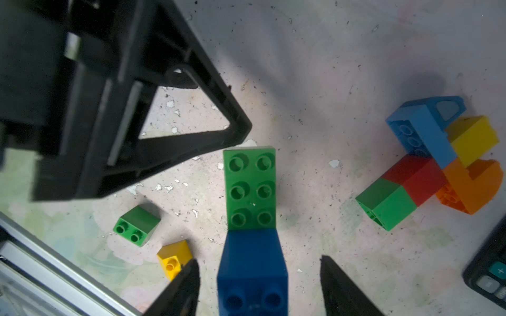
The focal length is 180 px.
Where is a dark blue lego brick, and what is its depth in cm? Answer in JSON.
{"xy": [252, 273], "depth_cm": 8.0}
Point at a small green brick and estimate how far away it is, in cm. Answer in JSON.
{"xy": [250, 162], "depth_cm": 10.7}
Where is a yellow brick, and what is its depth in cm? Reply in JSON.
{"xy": [174, 256], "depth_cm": 19.4}
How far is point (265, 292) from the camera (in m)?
0.077
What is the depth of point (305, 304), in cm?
24.1
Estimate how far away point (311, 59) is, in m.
0.192
